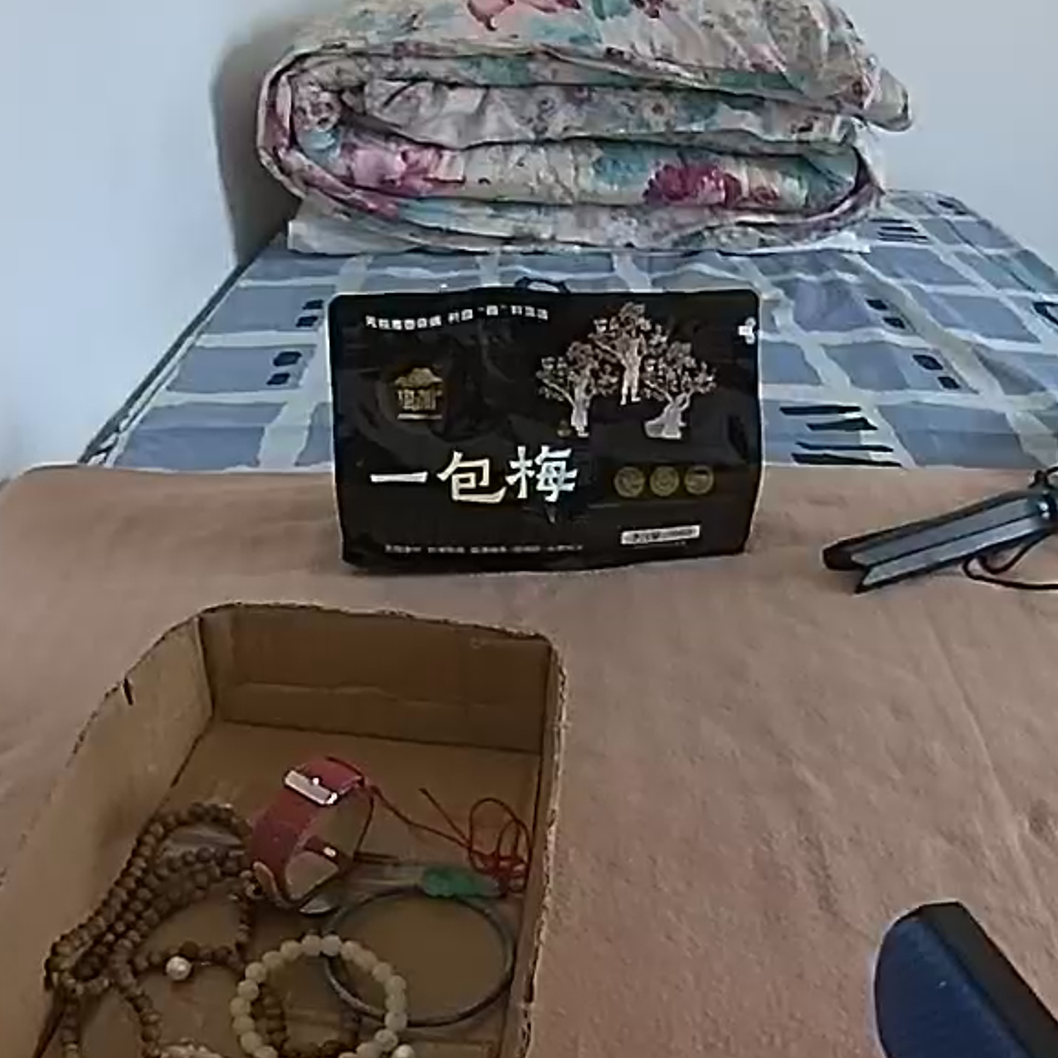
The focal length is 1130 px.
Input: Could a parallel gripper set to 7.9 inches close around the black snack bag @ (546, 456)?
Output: yes
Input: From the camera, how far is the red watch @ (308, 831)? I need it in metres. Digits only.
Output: 0.382
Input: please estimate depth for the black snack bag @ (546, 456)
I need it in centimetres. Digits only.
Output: 59.8
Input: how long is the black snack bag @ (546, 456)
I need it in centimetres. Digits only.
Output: 23.5
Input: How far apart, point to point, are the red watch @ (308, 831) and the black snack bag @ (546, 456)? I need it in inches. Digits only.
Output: 11.3
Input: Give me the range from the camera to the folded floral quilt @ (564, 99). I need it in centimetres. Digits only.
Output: 115.0
